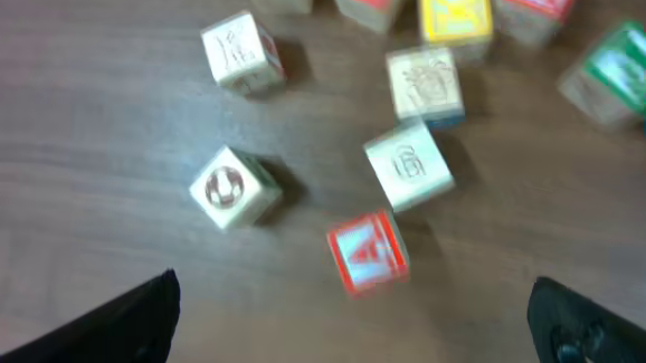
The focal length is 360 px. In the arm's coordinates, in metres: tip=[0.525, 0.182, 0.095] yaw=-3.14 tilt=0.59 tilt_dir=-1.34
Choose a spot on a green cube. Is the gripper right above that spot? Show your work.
Green cube: at (632, 67)
Going straight down, the gripper lands at: (378, 259)
Offset right in the image ≈ 0.111 m
Offset up in the image ≈ 0.085 m
Image right, in the arm's axes = (cos(yaw), sin(yaw)) = (cos(-3.14), sin(-3.14)) = (-1.000, -0.002)
Image up, in the arm's axes = (-sin(yaw), cos(yaw)) = (0.002, -1.000)
Move = offset right · image right + offset up · image up = 0.111 · (-1.000, -0.002) + 0.085 · (0.002, -1.000) = (-0.111, -0.085) m
New position = tip + move = (0.525, 0.182) + (-0.111, -0.085) = (0.414, 0.097) m
Length of the move = √((-0.111)² + (-0.085)²) = 0.140 m
Lined up (within 0.02 m)? 0.140 ≥ 0.02, so no
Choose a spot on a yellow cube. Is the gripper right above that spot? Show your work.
Yellow cube: at (455, 7)
Going straight down, the gripper lands at: (378, 259)
Offset right in the image ≈ 0.037 m
Offset up in the image ≈ 0.118 m
Image right, in the arm's axes = (cos(yaw), sin(yaw)) = (cos(-3.14), sin(-3.14)) = (-1.000, -0.002)
Image up, in the arm's axes = (-sin(yaw), cos(yaw)) = (0.002, -1.000)
Move = offset right · image right + offset up · image up = 0.037 · (-1.000, -0.002) + 0.118 · (0.002, -1.000) = (-0.037, -0.118) m
New position = tip + move = (0.525, 0.182) + (-0.037, -0.118) = (0.488, 0.064) m
Length of the move = √((-0.037)² + (-0.118)²) = 0.124 m
Lined up (within 0.02 m)? 0.124 ≥ 0.02, so no
